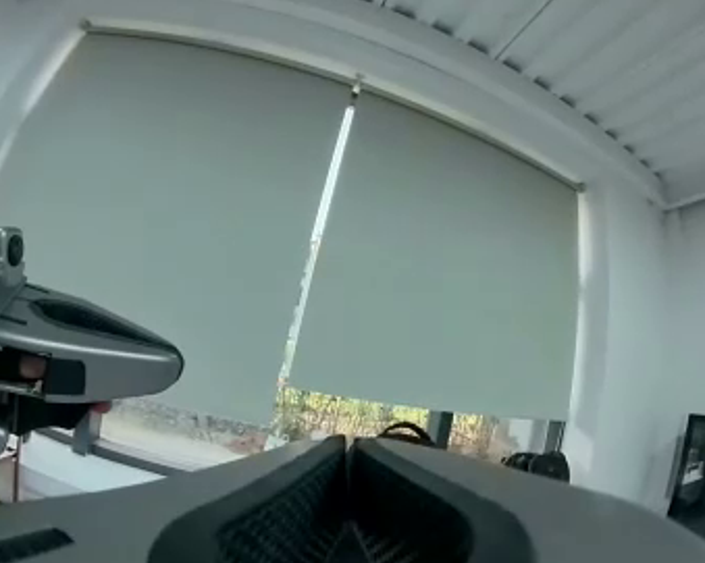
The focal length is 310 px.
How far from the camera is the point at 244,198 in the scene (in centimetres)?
156.8

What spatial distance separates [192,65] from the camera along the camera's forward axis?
160.2 cm

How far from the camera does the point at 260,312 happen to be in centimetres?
149.9

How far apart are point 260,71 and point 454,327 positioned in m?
1.950

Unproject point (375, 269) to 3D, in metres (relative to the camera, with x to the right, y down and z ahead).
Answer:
(0.123, -0.067, 1.693)

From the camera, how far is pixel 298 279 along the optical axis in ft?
5.172

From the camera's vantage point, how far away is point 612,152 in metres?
2.106

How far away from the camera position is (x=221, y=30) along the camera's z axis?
1.551 meters

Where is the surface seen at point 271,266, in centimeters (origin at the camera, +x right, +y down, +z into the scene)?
(-40.4, -7.2, 155.0)

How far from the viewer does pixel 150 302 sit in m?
1.362

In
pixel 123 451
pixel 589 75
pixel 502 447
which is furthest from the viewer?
pixel 502 447

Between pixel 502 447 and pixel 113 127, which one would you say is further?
pixel 502 447

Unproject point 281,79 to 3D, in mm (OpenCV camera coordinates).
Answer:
(-434, -1248, 1744)

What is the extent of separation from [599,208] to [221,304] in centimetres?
284.6

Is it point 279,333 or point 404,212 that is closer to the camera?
point 279,333

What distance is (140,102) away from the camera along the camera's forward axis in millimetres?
1484

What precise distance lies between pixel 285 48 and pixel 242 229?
1190mm

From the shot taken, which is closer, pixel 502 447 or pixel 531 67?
pixel 531 67

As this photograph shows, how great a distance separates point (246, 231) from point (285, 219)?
0.214 metres

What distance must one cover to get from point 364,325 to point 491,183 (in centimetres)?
135.4

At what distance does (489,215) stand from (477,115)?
69.5 cm

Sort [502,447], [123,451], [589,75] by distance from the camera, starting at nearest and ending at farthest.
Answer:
[123,451], [589,75], [502,447]

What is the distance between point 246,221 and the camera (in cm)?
155.3
